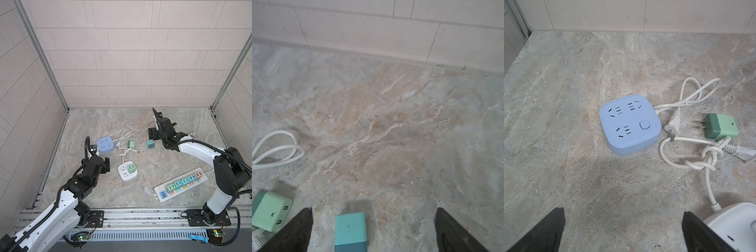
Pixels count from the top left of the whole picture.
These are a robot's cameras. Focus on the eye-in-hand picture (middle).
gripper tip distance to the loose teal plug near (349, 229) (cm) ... 11
